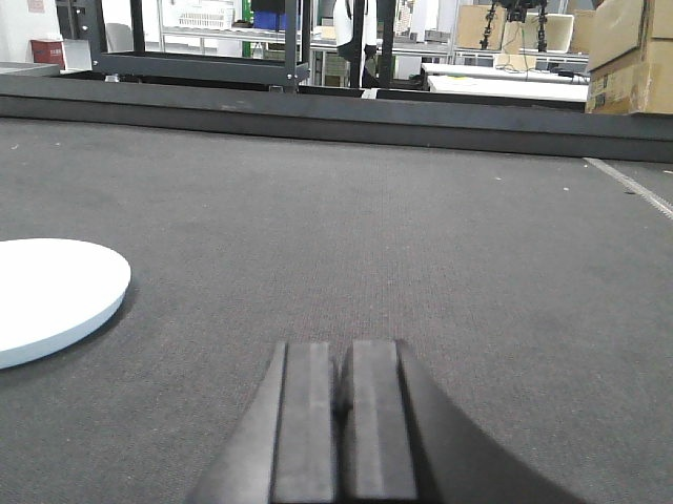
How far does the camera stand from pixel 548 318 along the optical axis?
44.1cm

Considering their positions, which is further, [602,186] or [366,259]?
[602,186]

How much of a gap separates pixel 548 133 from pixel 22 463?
93.6 cm

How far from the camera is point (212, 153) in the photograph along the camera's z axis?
2.866 feet

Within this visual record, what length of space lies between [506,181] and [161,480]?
68.4 cm

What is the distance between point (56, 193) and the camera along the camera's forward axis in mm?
658

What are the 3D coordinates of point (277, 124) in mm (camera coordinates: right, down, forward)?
(-111, -209, 983)

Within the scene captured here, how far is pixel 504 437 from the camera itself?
1.034 feet

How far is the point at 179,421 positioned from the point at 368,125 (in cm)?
74.5

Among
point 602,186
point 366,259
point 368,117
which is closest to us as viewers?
point 366,259

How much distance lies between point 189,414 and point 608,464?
24.6 centimetres

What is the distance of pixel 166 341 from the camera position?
387mm

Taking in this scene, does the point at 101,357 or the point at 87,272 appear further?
the point at 87,272

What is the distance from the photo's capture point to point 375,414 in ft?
0.296

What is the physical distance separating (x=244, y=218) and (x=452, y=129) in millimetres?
511

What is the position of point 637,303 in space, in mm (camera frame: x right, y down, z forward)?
(272, 63, 473)

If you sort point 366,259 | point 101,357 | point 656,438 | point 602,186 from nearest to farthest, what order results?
point 656,438
point 101,357
point 366,259
point 602,186

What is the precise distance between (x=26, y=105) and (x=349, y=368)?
3.641 ft

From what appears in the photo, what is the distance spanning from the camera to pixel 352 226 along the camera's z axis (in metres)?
0.616

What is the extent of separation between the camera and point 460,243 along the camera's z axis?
586 mm

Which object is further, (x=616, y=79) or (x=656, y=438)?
(x=616, y=79)

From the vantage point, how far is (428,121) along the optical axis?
965mm

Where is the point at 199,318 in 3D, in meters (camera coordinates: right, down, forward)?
(-0.109, 0.067, 0.418)
